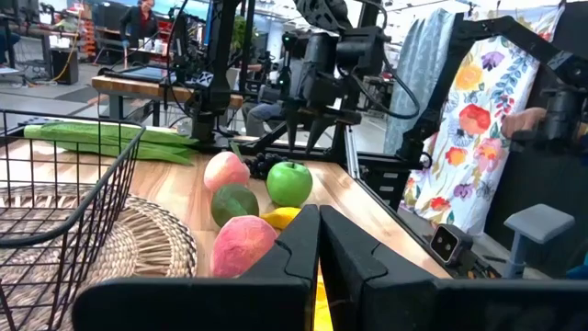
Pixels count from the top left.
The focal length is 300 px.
(1) checking depth order, the point at (315, 231) or the point at (571, 206) nearer the camera?
Solution: The point at (315, 231)
(2) checking depth order, the apple at (289, 182) or the point at (478, 105) nearer the camera?
Solution: The apple at (289, 182)
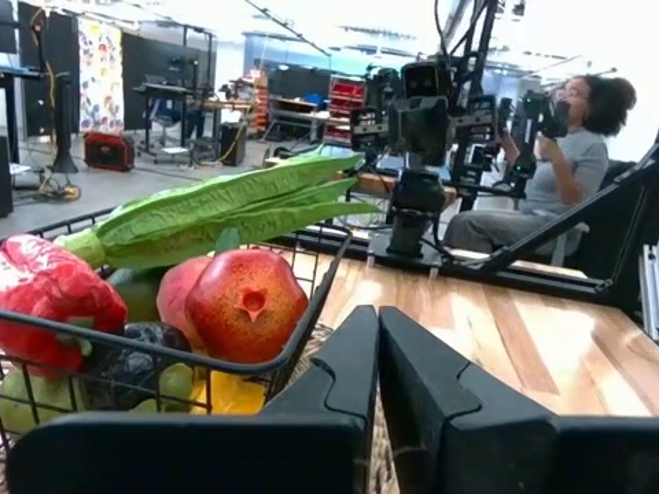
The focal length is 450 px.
(3) checking depth order, the point at (654, 340) or the pomegranate at (238, 305) nearer the camera?
Solution: The pomegranate at (238, 305)
(4) checking depth order, the point at (419, 380) or the point at (190, 342) nearer the camera?
Solution: The point at (419, 380)
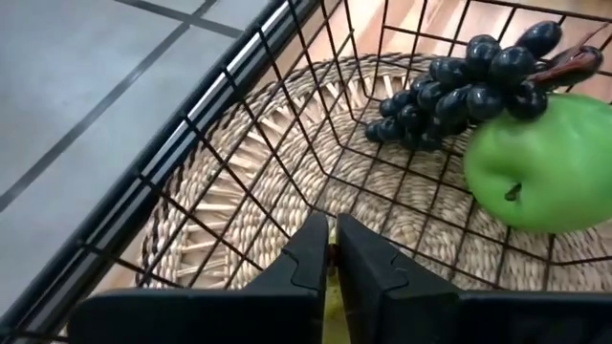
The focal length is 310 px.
(5) checking depth order, the point at (562, 224) or the point at (36, 214) nearer the camera?
Solution: The point at (562, 224)
(6) checking depth order, the point at (355, 292) or the green apple at (549, 163) nearer the camera?
Solution: The point at (355, 292)
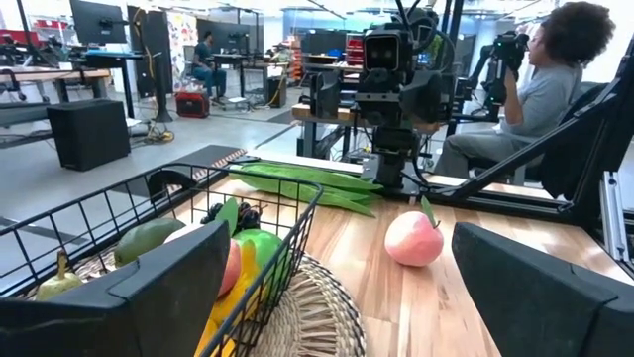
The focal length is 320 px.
(7) checking depth order, the point at (578, 169) or the black box at (88, 133) nearer the camera?
Solution: The point at (578, 169)
(8) checking depth order, the point at (465, 193) or the point at (106, 162) nearer the camera?
Solution: The point at (465, 193)
